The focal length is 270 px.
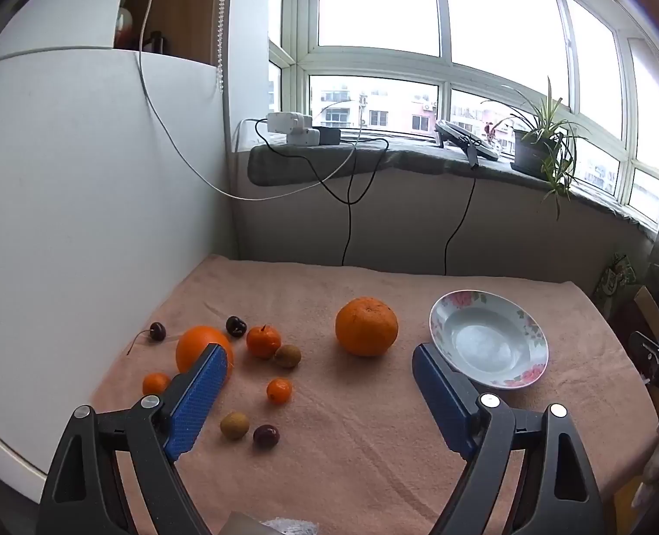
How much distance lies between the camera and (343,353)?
30.2cm

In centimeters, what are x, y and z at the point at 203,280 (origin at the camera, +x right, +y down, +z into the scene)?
(-21.4, 2.1, 42.1)

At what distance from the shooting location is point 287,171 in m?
0.53

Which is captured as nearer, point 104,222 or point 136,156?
point 104,222

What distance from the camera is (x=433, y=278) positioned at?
44.5 cm

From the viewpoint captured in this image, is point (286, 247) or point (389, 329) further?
point (286, 247)

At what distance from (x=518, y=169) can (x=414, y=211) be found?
14.04 inches

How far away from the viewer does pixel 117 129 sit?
21.1 cm

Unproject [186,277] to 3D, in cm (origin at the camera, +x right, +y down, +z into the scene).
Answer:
(-25.0, 1.6, 41.8)

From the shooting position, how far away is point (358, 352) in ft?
0.93

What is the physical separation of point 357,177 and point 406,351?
14.03 inches

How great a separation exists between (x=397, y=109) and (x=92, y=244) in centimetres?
131.9

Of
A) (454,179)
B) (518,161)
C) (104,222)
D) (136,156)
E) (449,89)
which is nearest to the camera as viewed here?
(104,222)

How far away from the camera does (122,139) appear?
22.6 centimetres

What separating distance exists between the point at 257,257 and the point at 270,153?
0.25 m

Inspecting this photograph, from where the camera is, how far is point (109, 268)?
23.8 centimetres

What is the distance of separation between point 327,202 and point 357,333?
1.122 feet

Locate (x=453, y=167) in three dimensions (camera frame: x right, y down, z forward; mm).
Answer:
(259, -210, 488)

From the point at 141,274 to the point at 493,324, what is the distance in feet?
1.65

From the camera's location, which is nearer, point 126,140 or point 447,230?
point 126,140

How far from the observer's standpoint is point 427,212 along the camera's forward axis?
53.3 cm

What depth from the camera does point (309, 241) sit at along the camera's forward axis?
596 mm

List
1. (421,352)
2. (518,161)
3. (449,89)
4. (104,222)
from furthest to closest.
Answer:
(449,89) → (518,161) → (104,222) → (421,352)
